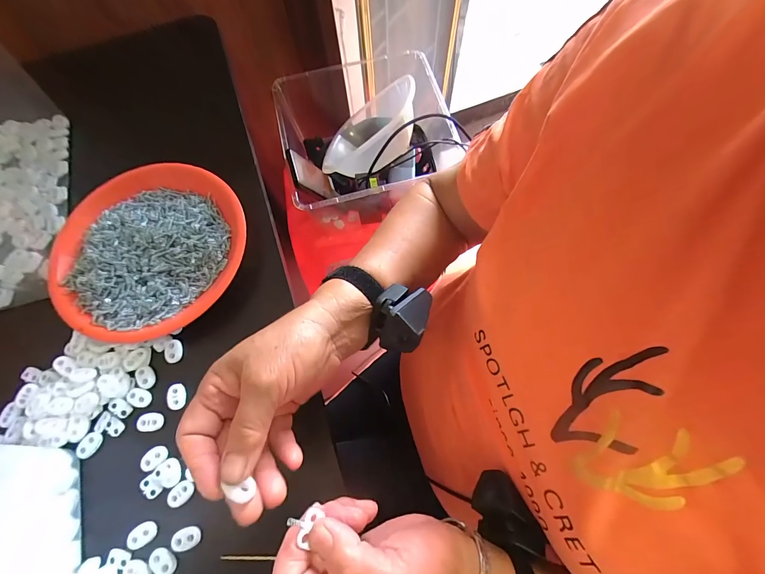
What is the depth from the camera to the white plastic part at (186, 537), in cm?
27.2
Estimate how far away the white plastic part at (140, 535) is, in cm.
27.6
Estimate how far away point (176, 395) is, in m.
0.309
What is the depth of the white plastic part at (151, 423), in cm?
30.5
